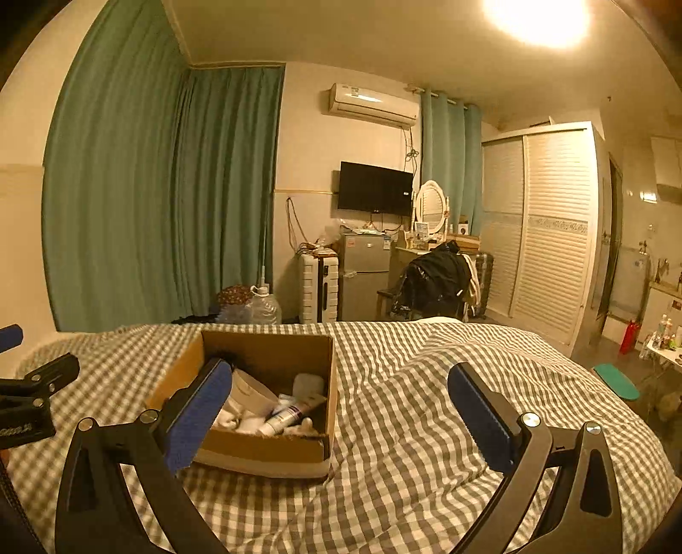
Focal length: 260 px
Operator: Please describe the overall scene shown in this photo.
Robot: The photo shows a small, lived-in room viewed from over a bed with a checked cover, with a box of assorted items resting on it and dark gripper jaws in the foreground. Along the far side are green curtains, a wall-mounted television beneath an air conditioner, a small refrigerator, a suitcase and an oval mirror. A white wardrobe with slatted doors stands to the right, beside an area with bottles and other household items.
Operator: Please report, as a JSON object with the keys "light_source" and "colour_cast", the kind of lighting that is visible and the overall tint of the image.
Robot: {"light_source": "bright ceiling light", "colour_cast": "warm yellowish"}
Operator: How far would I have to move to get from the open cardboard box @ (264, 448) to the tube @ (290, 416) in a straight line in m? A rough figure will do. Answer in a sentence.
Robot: That's roughly 0.1 meters.
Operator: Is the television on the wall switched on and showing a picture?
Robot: No, its screen is dark.
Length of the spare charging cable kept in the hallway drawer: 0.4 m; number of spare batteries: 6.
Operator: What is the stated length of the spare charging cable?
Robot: 0.4 m
